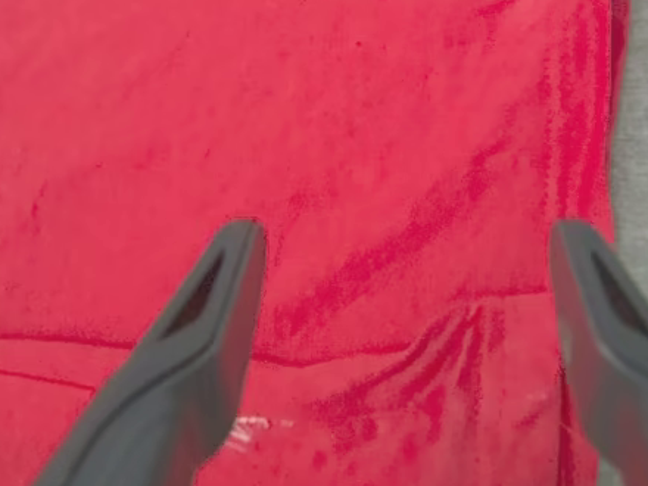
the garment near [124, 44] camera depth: 0.24 m
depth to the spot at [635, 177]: 0.17 m
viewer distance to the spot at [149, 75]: 0.23 m
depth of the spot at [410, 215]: 0.18 m
